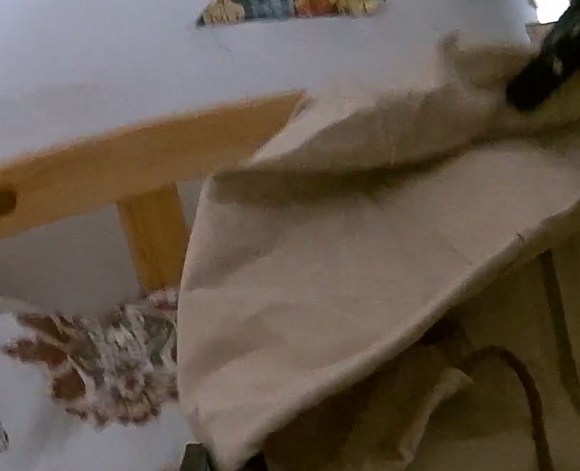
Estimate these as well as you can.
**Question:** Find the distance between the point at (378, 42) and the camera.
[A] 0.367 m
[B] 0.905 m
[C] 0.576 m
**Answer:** C

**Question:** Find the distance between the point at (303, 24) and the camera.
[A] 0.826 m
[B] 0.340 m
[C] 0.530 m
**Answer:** C

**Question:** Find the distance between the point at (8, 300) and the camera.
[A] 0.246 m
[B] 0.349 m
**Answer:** B

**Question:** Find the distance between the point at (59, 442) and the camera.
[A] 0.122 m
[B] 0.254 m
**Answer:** B

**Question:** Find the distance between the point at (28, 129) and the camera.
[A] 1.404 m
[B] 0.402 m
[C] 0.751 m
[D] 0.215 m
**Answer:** B

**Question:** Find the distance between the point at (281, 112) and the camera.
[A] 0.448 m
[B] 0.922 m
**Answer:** A

